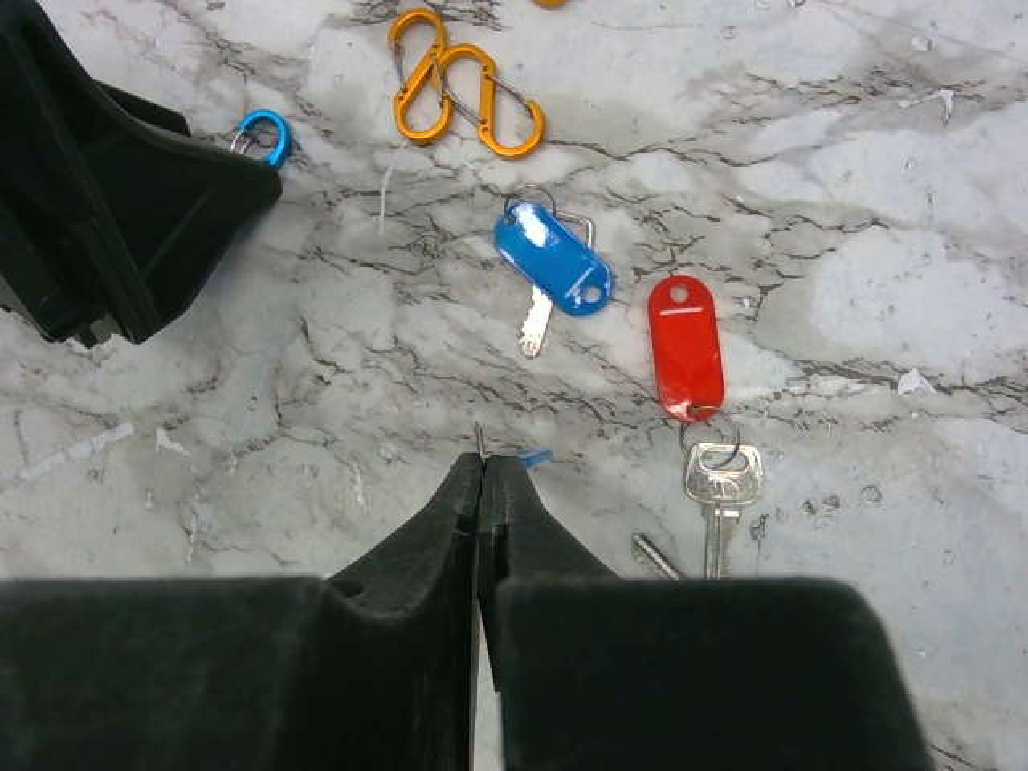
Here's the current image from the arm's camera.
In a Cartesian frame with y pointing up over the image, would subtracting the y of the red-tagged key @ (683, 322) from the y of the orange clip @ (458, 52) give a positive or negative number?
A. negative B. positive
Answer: B.
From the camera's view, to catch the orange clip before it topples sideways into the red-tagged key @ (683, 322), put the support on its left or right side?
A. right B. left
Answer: A.
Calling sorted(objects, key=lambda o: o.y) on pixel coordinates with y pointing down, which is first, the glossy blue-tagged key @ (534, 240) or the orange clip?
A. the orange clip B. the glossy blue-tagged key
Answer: A.
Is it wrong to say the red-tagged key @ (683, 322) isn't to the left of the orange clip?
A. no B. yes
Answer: A.
